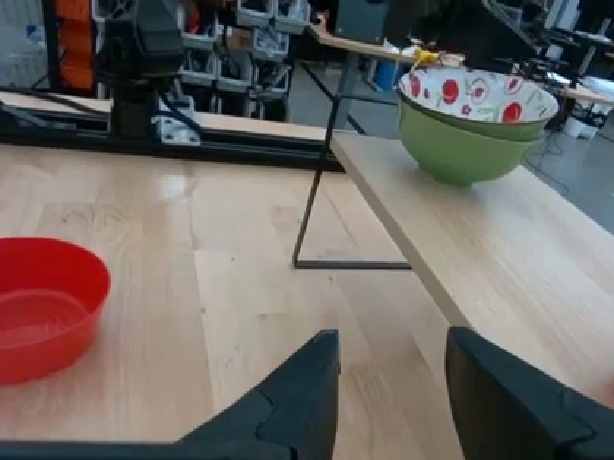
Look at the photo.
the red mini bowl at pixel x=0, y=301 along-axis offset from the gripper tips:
22.7 cm.
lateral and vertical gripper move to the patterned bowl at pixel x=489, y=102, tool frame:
Right 10.9 cm, up 4.5 cm.
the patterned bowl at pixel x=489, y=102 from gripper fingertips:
33.6 cm.
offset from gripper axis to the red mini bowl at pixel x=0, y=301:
Left 27.4 cm, down 9.6 cm.
